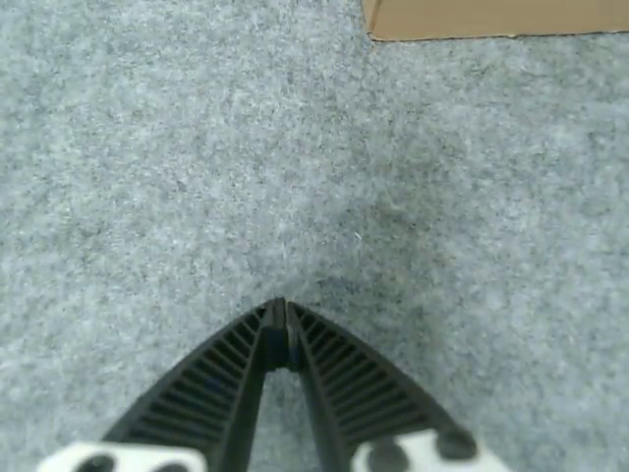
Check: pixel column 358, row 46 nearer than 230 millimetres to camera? Yes.
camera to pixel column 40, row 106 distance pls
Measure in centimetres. 12.4 centimetres.
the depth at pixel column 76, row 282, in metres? 0.120 metres.
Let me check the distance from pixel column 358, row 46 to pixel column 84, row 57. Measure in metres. 0.083 metres.
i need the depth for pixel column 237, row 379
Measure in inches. 3.6 inches.
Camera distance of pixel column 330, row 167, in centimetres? 14.0 centimetres.
